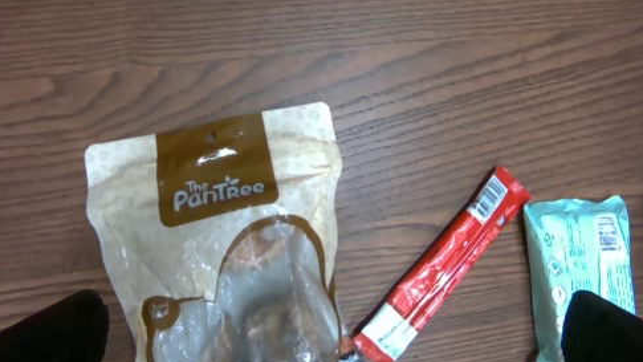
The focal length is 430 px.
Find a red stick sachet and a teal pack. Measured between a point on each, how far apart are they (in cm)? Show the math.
Red stick sachet: at (416, 296), depth ≈ 28.6 cm
Teal pack: at (580, 234), depth ≈ 29.6 cm
Difference in the image plane ≈ 12.2 cm
Depth difference = 29.6 - 28.6 = 1.0 cm
Straight-line distance = √(difference in the image plane² + depth difference²) = √(12.2² + 1.0²) = 12.2 cm
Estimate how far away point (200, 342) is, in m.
0.26
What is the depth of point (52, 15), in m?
0.27
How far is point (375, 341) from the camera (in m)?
0.28
